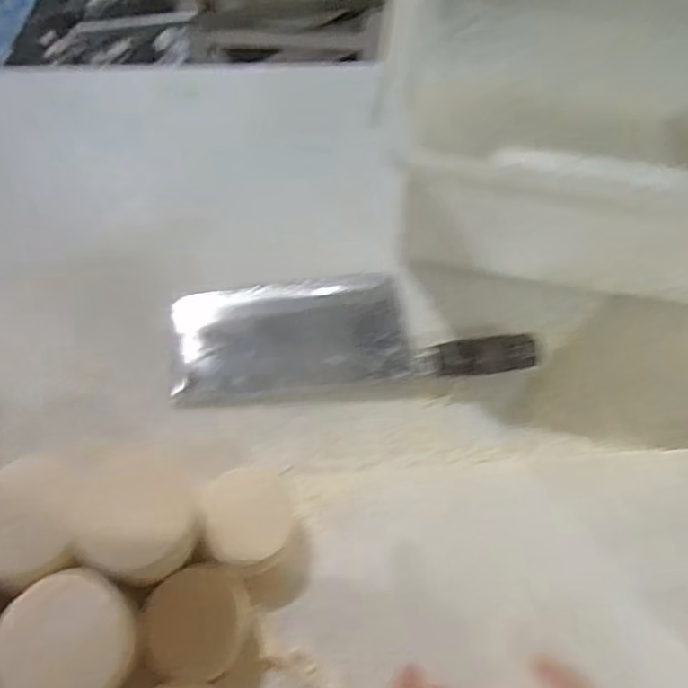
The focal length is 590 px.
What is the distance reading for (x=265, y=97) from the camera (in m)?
0.65

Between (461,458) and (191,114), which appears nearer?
(461,458)

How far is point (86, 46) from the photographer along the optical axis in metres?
1.53

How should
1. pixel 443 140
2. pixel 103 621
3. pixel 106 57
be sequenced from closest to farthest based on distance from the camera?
pixel 103 621 → pixel 443 140 → pixel 106 57

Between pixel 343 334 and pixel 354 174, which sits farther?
pixel 354 174

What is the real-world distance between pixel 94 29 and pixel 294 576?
1608mm

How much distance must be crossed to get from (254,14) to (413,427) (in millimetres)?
1089

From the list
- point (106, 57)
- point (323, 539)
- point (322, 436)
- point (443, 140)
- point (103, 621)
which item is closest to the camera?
point (103, 621)

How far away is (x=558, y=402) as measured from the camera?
491mm

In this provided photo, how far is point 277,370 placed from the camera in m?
0.50

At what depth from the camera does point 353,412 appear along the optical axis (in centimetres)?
48.3

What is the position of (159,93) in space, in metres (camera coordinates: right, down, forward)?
(-0.203, -0.275, 0.646)

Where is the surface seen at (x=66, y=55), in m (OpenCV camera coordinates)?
(-0.722, -0.750, 1.526)

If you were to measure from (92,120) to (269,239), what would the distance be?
0.22m

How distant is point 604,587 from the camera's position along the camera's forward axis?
0.42 meters

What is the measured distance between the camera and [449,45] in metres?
0.60

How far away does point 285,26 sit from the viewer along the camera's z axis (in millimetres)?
1262

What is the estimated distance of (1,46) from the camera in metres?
1.44

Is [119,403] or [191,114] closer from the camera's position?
[119,403]

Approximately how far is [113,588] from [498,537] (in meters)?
0.27

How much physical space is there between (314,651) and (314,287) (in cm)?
29.7

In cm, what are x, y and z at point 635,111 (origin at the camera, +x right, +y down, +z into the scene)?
(31.4, -25.0, 63.3)

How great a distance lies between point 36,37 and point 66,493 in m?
1.64
